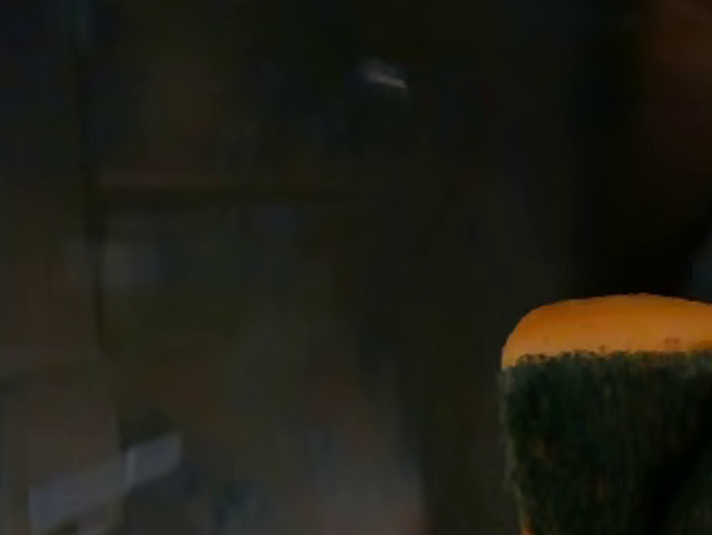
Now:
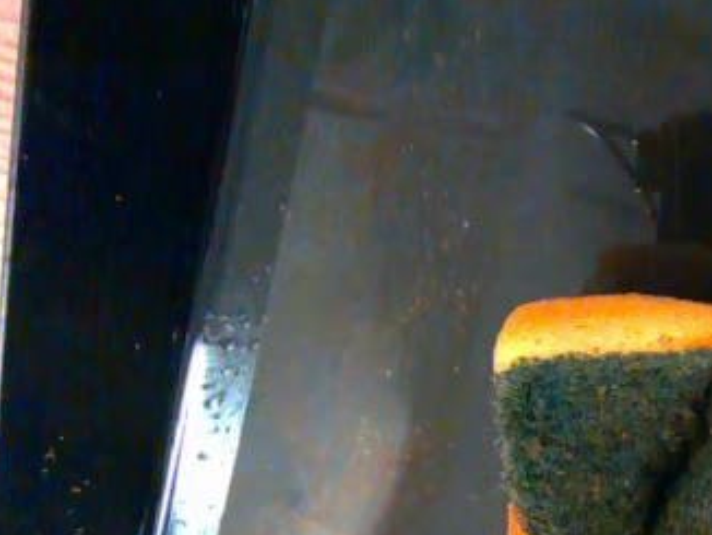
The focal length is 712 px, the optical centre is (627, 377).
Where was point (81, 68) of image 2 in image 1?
out of view
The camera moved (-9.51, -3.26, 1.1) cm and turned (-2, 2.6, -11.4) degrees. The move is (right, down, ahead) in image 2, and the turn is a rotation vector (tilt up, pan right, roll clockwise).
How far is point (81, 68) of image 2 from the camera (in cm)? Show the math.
In image 1: out of view, so can't triangulate
Depth ≈ 10.8 cm
